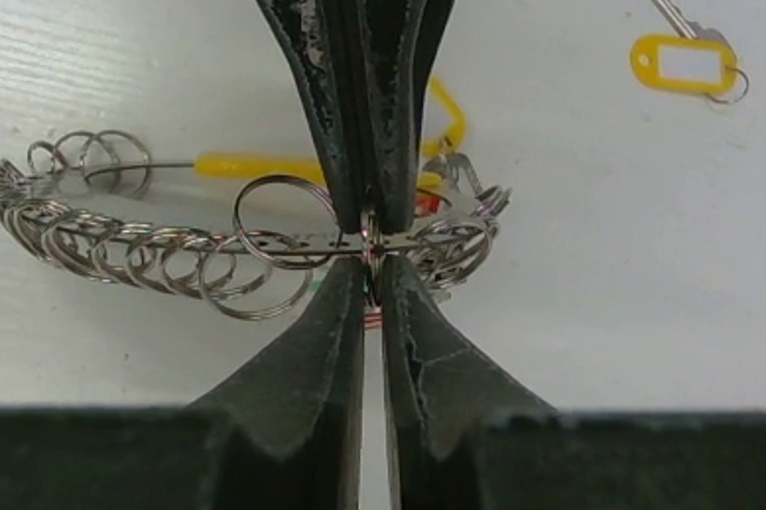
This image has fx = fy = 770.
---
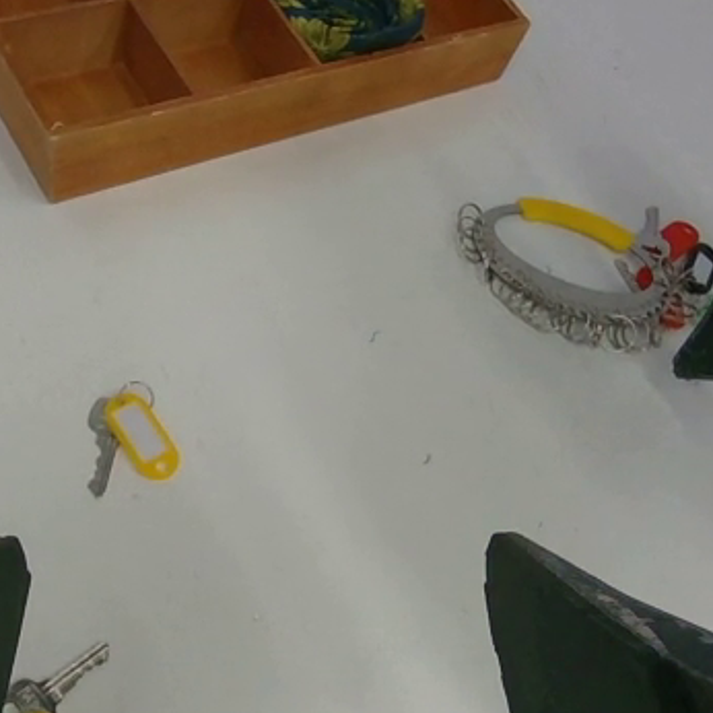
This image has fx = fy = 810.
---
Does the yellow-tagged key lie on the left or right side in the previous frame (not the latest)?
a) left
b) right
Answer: b)
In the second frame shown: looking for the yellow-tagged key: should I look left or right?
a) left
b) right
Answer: a)
